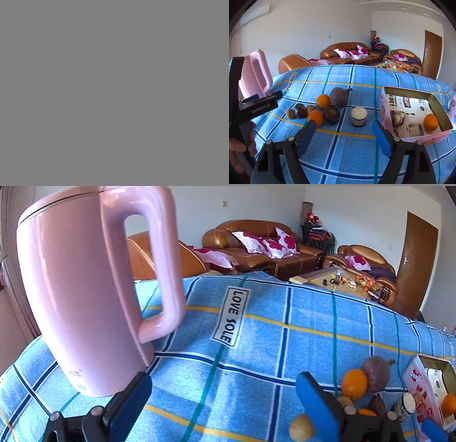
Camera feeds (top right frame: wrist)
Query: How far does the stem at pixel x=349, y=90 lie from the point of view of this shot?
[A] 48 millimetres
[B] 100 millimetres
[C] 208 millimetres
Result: [C]
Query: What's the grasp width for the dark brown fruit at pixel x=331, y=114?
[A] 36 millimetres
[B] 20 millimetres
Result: [A]
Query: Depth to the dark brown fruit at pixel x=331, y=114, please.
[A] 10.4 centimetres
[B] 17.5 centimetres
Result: [B]
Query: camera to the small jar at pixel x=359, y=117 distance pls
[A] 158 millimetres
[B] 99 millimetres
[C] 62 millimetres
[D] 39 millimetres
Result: [A]
